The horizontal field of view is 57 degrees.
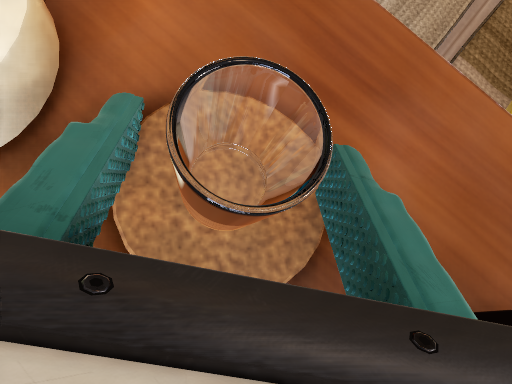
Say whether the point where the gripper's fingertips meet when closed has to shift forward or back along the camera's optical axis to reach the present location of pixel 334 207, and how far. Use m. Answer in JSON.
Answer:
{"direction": "back", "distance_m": 0.019}

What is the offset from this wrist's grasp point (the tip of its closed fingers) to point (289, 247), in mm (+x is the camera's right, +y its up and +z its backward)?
(22, -39, -9)

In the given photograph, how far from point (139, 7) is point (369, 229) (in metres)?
0.153

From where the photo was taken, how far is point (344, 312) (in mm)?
76

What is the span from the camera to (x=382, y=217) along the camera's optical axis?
135mm

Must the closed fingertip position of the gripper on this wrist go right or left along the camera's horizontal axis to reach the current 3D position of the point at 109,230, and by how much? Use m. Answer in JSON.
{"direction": "left", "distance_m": 0.049}

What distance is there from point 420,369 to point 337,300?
0.016m

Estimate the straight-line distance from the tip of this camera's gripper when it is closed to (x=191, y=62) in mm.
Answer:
56

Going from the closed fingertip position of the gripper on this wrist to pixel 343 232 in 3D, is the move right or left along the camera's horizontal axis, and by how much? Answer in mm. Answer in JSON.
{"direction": "right", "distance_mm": 36}

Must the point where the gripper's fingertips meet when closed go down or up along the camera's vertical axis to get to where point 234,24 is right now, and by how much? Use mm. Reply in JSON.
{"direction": "up", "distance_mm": 63}

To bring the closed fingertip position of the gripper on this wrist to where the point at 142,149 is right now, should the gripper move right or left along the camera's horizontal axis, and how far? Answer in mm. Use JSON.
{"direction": "left", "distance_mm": 38}

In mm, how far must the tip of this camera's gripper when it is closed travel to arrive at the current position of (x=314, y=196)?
42

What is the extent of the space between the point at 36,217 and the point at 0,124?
9.4cm

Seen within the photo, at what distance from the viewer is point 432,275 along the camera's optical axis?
0.374ft

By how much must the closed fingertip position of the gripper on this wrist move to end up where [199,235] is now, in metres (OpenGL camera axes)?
(-0.014, -0.034, -0.003)

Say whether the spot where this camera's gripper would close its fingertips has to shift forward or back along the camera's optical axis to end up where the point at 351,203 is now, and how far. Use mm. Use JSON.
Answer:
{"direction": "back", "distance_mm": 33}

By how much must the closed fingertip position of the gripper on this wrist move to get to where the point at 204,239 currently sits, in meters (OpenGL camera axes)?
(-0.012, -0.035, -0.003)

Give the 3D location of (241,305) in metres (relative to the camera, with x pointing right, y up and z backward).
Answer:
(-0.002, -0.017, -0.071)

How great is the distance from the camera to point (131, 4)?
21.8 cm

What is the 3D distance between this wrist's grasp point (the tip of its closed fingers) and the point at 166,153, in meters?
0.030
